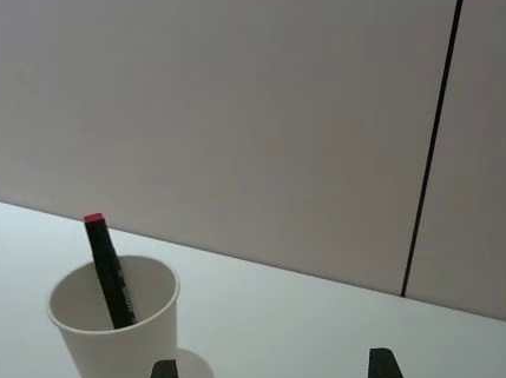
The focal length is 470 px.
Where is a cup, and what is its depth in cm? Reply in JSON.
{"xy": [115, 360], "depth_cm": 29.7}
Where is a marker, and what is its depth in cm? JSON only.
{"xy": [122, 313], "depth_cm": 34.4}
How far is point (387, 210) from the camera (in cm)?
45.2
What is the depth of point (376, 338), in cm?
44.4
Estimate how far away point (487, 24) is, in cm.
34.4
